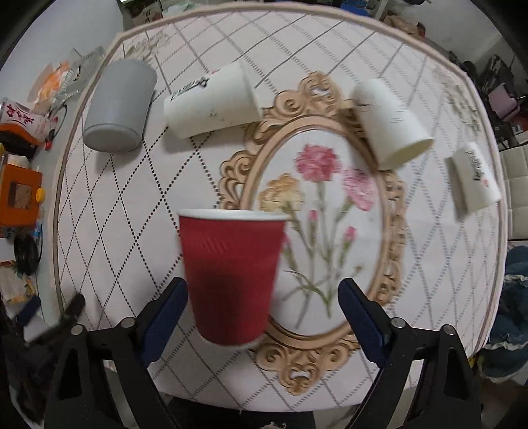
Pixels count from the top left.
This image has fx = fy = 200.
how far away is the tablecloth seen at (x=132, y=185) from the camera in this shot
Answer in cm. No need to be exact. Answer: Approximately 21 centimetres.
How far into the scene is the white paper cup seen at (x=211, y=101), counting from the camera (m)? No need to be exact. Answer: Approximately 0.15 metres.
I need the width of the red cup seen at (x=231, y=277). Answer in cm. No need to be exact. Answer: Approximately 7 centimetres.
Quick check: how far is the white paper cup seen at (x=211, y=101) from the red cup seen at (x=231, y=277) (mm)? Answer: Approximately 146 millimetres.
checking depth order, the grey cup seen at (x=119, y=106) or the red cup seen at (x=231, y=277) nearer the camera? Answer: The red cup.
